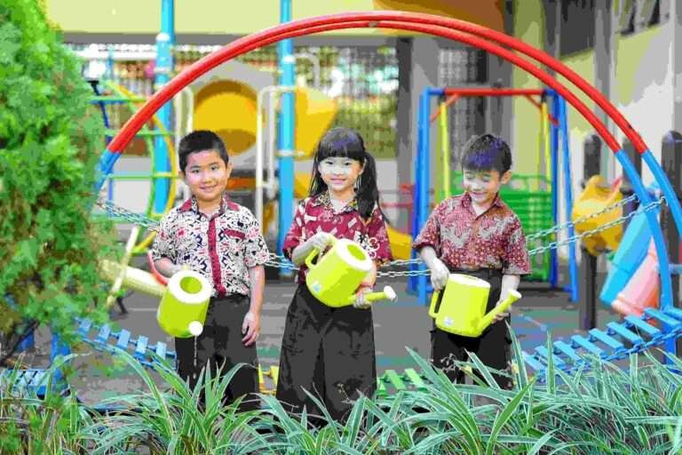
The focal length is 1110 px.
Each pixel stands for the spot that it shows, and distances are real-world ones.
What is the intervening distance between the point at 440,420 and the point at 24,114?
4.18 ft

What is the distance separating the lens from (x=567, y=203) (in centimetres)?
802

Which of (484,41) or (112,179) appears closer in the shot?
(484,41)

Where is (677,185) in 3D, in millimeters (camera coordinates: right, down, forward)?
(1493, -187, 4938)

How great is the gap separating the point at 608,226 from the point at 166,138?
4.77 meters

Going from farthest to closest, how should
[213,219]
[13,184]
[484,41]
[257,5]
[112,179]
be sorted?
[257,5] > [112,179] > [484,41] > [213,219] > [13,184]

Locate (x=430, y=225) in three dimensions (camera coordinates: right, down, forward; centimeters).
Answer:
(31, -1, 388)

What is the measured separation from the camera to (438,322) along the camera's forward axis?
3.57m

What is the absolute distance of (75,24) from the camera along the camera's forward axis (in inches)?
475

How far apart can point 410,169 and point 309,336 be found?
9420 millimetres

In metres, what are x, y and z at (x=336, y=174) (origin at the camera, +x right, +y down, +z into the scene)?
(-0.02, -0.17, 3.57)

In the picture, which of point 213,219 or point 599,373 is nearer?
point 599,373

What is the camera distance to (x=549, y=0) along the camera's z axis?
12.0m

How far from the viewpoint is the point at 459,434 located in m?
2.64

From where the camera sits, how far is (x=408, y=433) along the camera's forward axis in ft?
8.89

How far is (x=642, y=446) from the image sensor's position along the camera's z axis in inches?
106

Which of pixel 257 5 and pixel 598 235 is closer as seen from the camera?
pixel 598 235

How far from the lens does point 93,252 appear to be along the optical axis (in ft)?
9.05

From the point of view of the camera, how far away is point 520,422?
2.72m

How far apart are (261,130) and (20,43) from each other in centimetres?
654

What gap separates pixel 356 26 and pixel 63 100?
1759mm

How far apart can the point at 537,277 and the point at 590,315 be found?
2.43 meters

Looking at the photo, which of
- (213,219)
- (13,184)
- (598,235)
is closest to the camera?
(13,184)
